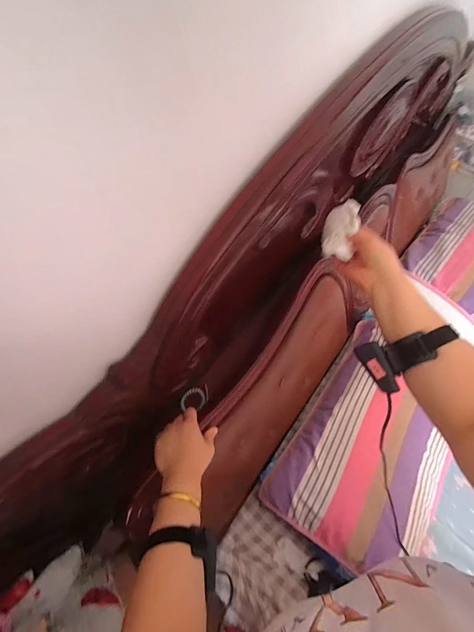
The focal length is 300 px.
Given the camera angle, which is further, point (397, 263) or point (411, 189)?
point (411, 189)

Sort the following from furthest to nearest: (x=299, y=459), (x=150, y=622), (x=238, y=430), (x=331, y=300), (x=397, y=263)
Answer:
(x=331, y=300) → (x=299, y=459) → (x=238, y=430) → (x=397, y=263) → (x=150, y=622)

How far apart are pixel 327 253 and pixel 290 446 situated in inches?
20.35

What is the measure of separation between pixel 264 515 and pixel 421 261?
93.6cm

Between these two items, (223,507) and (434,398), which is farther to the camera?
(223,507)

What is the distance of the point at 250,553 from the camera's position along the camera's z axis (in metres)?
0.69

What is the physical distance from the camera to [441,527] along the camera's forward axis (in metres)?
0.78

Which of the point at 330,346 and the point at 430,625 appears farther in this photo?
the point at 330,346

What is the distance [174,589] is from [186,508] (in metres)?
0.09

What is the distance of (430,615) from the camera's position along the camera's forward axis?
223 mm

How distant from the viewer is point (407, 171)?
98.3cm

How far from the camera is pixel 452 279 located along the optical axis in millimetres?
1032

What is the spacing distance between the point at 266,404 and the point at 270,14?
1.91 m

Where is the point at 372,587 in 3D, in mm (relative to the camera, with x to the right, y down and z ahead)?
(123, 245, 273)

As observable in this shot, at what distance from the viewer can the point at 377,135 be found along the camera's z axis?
68.1cm

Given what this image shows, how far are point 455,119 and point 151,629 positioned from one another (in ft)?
5.91

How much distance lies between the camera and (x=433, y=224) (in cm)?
125.9

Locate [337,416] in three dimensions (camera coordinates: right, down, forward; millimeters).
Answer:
(247, 247, 740)

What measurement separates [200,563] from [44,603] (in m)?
0.23

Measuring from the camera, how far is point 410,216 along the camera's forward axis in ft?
3.59

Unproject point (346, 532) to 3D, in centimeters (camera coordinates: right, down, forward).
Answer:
(23.1, 45.6, 63.5)

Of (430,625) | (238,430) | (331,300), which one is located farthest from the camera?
(331,300)

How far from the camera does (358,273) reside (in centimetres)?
44.1
